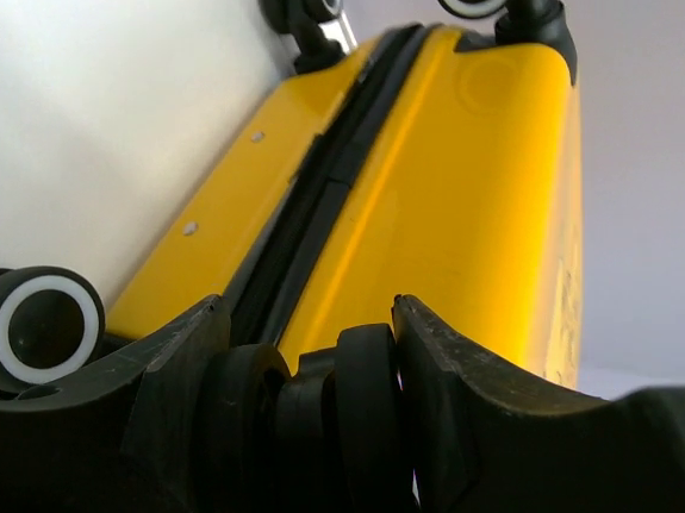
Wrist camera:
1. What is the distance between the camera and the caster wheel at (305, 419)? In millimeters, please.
Approximately 98 mm.
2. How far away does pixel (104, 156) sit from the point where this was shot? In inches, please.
Pixel (104, 156) sits about 10.4 in away.
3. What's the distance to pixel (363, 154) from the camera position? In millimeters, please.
262 mm or so.
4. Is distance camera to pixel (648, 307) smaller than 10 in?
no
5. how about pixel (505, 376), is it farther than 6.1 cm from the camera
yes
